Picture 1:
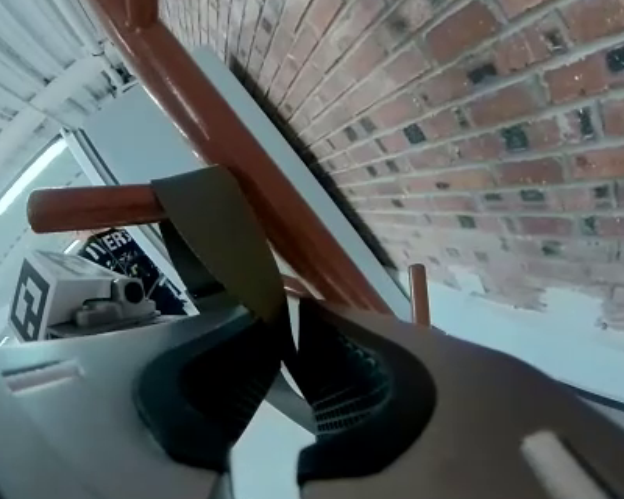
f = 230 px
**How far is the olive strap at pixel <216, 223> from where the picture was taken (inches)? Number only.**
4.0

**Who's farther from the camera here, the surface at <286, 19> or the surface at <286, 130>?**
surface at <286, 130>

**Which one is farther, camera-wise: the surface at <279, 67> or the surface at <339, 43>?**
surface at <279, 67>

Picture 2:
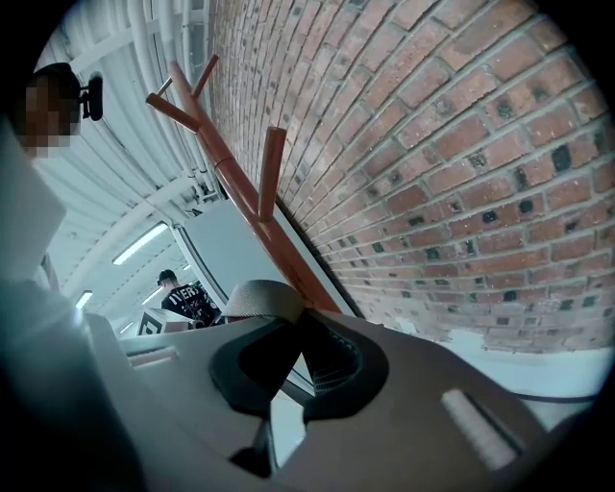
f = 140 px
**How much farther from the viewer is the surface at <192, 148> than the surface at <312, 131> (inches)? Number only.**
28.2

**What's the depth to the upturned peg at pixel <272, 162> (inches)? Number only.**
5.0

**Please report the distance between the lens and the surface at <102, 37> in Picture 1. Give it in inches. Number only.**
33.1

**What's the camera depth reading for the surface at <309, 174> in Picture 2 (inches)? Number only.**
21.4

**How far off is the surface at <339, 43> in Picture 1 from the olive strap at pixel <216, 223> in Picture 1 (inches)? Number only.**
17.5

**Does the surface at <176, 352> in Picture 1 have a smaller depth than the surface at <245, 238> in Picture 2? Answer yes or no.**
yes

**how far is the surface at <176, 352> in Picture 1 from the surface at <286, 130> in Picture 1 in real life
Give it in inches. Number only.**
33.7

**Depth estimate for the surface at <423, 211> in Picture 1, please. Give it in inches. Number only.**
22.6

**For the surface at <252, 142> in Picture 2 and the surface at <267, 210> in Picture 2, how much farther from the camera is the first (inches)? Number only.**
22.5

